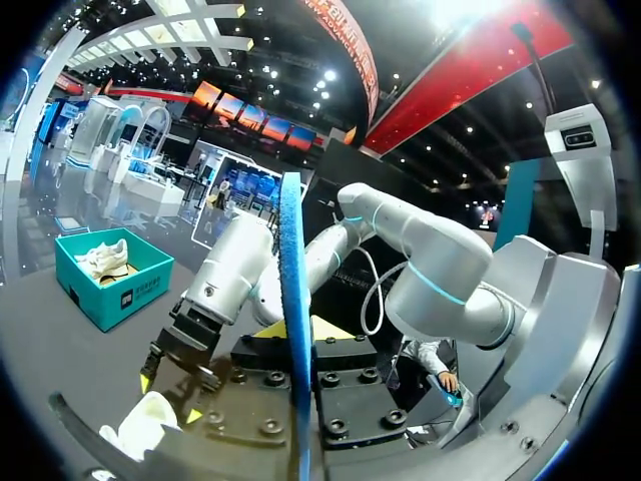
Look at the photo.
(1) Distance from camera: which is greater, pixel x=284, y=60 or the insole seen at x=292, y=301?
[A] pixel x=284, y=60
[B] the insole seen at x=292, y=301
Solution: A
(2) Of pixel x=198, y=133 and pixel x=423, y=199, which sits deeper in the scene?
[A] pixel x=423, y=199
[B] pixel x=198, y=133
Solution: B
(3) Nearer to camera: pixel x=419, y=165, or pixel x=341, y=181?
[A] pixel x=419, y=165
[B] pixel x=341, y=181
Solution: B
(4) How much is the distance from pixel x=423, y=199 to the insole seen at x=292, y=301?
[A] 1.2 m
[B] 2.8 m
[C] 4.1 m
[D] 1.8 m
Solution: B
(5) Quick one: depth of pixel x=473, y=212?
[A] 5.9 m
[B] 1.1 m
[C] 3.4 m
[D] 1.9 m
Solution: A
